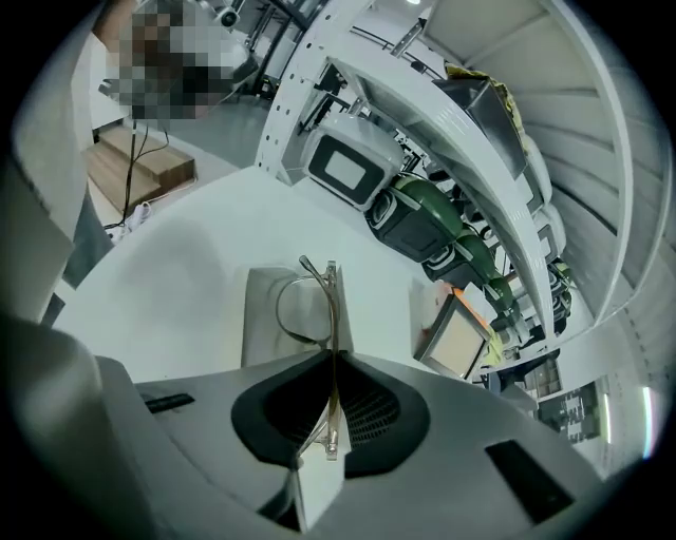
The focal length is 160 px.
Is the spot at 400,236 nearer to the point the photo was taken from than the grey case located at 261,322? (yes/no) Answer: no
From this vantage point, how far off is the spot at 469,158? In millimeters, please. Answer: 185mm
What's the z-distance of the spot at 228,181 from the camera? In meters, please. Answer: 0.200m
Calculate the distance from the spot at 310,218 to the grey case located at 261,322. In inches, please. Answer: 6.9in
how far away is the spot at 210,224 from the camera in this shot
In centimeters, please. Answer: 15.4cm
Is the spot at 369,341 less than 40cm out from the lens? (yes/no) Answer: yes
